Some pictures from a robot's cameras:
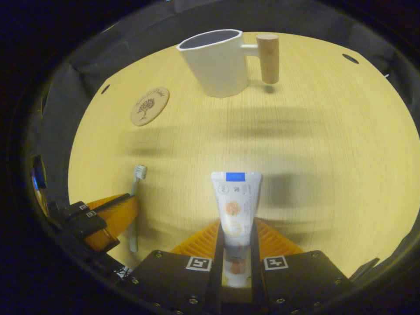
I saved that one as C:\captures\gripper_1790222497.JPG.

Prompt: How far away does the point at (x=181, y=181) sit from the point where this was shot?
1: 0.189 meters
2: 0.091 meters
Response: 1

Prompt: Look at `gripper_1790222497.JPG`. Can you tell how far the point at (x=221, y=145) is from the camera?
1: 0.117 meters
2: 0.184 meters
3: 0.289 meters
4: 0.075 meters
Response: 2

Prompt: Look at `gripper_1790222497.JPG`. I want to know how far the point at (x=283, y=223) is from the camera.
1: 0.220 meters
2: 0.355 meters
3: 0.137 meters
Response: 3

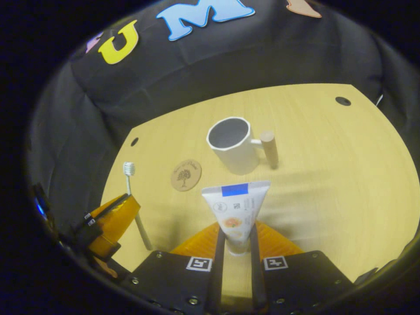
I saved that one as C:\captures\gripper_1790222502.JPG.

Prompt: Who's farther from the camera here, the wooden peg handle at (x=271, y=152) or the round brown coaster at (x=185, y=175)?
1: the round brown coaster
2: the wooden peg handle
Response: 1

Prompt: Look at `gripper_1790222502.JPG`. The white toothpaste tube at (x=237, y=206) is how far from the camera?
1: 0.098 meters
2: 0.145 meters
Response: 1

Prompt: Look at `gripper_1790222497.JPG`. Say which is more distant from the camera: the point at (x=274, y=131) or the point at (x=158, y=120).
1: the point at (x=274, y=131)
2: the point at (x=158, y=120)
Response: 2

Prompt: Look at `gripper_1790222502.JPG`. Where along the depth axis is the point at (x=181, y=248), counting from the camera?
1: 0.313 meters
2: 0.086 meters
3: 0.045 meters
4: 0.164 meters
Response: 2

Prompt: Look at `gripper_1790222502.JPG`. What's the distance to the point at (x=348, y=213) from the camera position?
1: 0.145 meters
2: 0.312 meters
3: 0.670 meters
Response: 1

